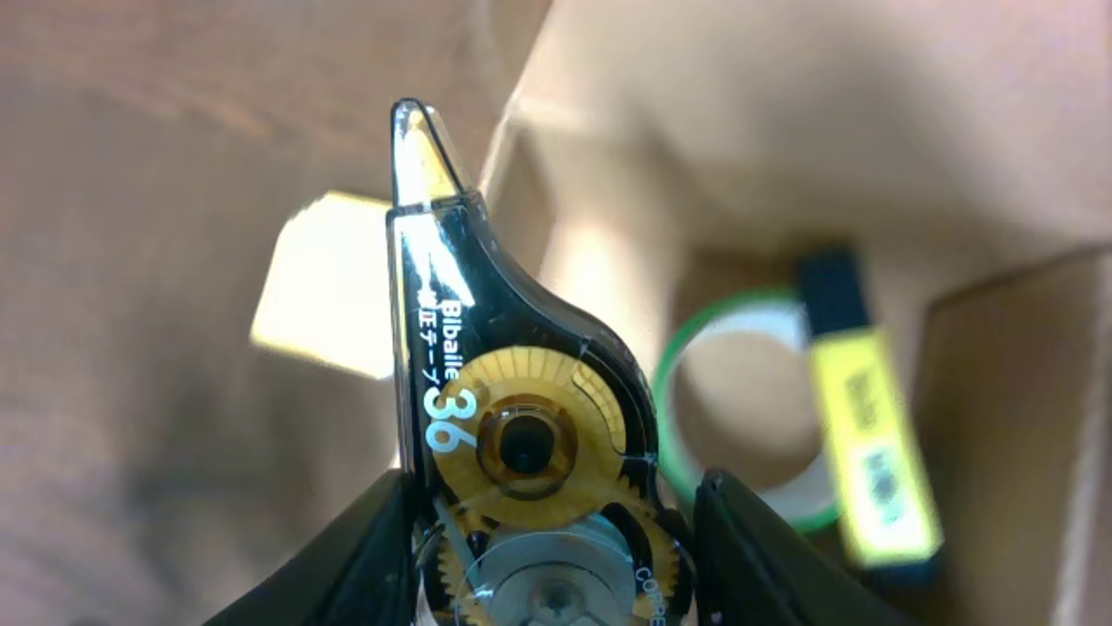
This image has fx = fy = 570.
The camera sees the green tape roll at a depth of 23 centimeters.
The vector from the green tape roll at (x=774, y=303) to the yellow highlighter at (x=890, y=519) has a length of 9 centimeters.
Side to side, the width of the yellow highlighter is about 3 centimeters.
